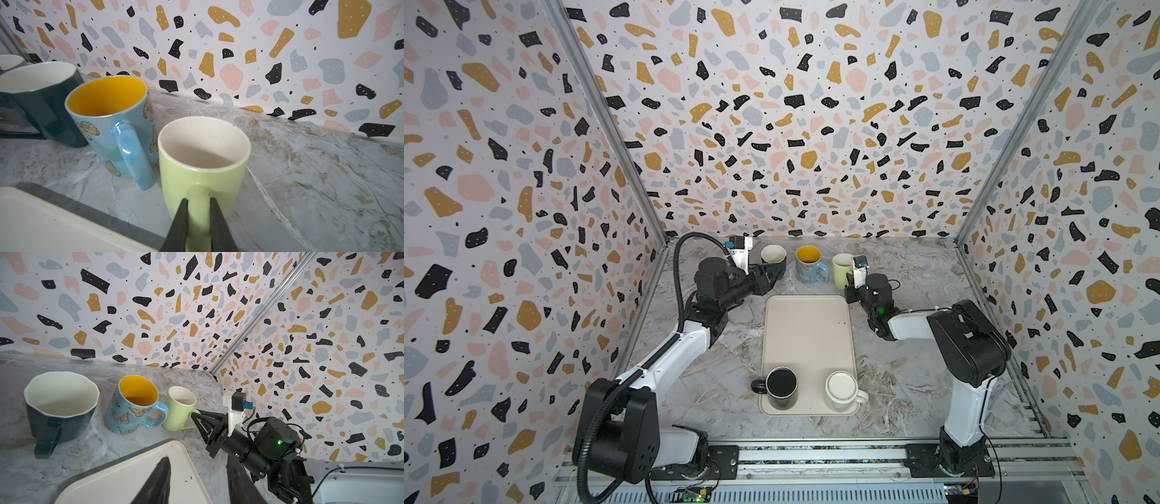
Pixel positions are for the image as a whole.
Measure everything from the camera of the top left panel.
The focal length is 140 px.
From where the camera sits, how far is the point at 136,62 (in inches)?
15.37

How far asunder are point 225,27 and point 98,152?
29.9cm

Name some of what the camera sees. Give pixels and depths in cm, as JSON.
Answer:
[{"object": "green mug", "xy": [203, 178], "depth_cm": 9.4}]

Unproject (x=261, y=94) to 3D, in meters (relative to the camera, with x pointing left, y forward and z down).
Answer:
(-0.152, 0.343, -0.068)

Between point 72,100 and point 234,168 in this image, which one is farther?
point 72,100

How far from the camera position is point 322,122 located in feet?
1.106

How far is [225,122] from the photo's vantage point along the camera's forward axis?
15.1 centimetres

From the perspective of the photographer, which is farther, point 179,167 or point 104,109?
point 104,109

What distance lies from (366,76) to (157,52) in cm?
43.5

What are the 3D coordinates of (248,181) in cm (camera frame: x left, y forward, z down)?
(-7.7, 21.8, 8.2)

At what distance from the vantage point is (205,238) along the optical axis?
75 millimetres

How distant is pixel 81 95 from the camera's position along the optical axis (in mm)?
167

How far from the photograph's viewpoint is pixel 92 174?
0.705ft

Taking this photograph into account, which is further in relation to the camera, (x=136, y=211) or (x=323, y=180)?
(x=323, y=180)

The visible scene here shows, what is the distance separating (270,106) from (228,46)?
0.170m

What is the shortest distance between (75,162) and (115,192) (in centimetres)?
9.0

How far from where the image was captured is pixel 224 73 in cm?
34.0

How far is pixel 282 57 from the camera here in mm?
286
